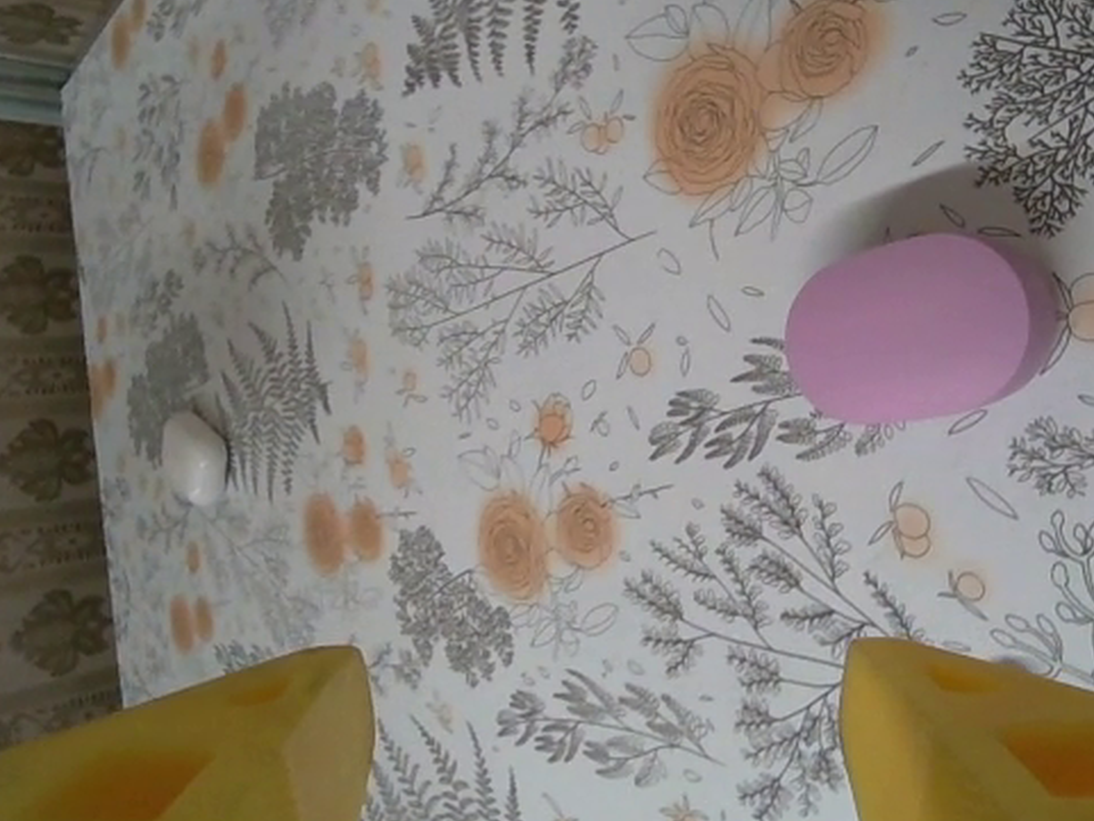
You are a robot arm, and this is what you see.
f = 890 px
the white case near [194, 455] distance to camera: 51cm
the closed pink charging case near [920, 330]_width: 4cm
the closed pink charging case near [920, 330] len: 6cm
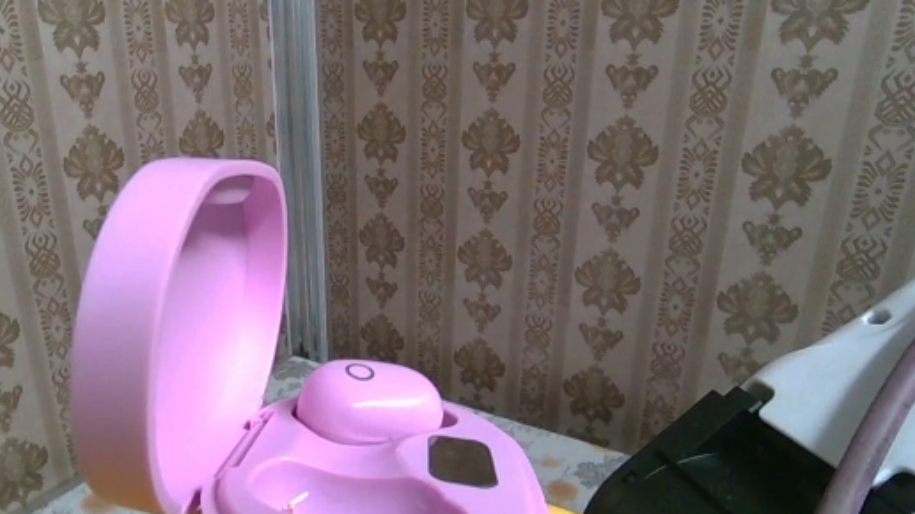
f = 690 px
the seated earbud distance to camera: 9cm
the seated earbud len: 2cm
